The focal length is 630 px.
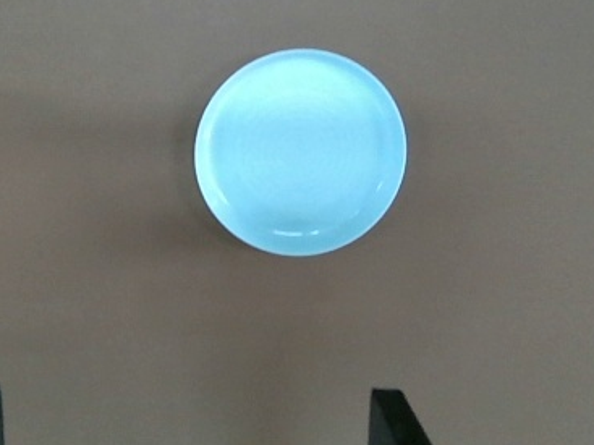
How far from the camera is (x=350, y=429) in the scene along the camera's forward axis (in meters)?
0.67

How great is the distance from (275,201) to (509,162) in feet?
0.71

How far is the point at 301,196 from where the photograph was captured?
57.4cm

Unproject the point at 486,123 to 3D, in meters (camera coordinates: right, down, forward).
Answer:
(0.169, -0.089, 0.575)

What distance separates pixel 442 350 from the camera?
0.65m

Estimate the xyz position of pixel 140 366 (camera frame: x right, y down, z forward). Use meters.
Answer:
(-0.157, 0.143, 0.622)

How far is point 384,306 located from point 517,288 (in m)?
0.13

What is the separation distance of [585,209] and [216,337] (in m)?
0.37

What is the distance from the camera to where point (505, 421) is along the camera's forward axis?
68.4 centimetres

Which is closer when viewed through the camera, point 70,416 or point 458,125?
point 458,125

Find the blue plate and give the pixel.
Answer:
(300, 151)

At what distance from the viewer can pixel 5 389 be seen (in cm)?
61.6

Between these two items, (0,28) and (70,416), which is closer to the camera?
(0,28)

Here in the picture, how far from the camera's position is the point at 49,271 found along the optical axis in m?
0.58

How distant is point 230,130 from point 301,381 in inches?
10.52

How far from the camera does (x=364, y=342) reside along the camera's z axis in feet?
2.09

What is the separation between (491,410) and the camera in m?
0.68

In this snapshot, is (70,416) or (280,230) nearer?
(280,230)
